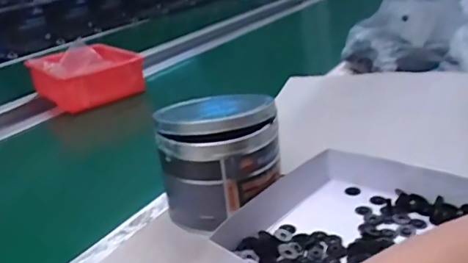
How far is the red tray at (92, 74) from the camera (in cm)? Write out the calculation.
Opposite edges: (35, 90), (142, 57)
True size ~ 23.4 cm
Size in the image = sqrt((142 - 35)**2 + (90 - 57)**2) = 112 px
Focal length ~ 480 px
Depth = focal length * true size / size in the image = 480 * 23.4 / 112 = 100.3 cm
